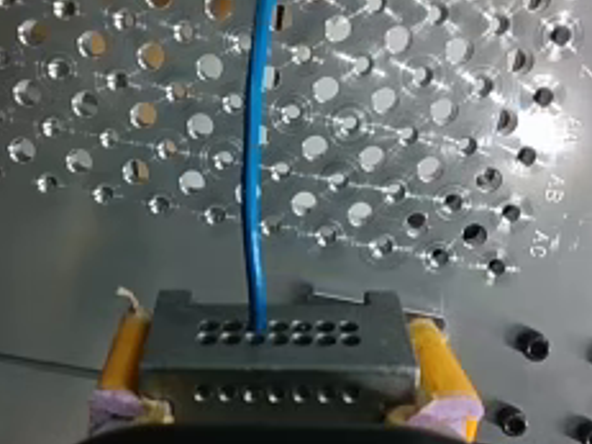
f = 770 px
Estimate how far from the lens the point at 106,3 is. 0.253 metres
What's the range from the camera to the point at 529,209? 0.267 metres
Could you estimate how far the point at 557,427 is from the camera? 0.287 metres
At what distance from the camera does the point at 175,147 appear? 0.265 metres
